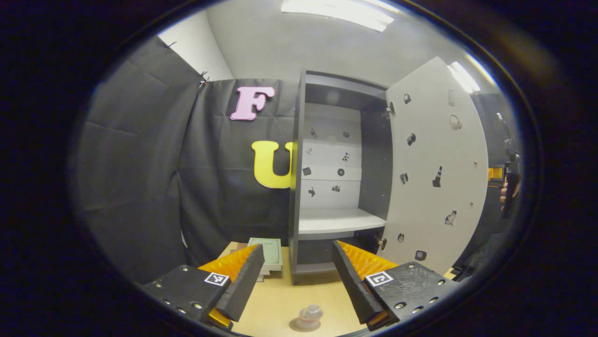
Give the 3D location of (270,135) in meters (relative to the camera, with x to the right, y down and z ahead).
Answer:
(-0.175, -0.259, 0.924)

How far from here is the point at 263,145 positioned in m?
0.897

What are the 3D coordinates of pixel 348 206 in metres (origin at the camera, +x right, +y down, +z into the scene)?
(0.280, 0.215, 0.761)

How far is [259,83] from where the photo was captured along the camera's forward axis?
3.192ft

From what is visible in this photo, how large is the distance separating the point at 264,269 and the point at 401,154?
29.22 inches

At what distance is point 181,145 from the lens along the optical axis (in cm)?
79.0

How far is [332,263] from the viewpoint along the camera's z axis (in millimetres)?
496

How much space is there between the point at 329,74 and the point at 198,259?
1.507 meters

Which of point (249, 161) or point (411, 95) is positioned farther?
point (249, 161)

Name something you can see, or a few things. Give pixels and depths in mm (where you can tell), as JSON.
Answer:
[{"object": "bottle", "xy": [309, 316]}, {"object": "open cabinet", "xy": [336, 187], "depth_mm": 754}]

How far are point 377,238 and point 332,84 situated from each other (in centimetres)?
75.8

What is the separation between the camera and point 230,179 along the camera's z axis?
85.4 cm

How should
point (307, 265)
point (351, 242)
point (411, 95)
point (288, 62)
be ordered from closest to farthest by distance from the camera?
1. point (411, 95)
2. point (307, 265)
3. point (351, 242)
4. point (288, 62)

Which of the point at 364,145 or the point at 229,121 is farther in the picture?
the point at 229,121

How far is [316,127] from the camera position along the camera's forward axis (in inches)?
29.52

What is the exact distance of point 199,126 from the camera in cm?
83.0

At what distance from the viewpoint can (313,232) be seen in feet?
1.482

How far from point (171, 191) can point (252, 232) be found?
1.993 feet
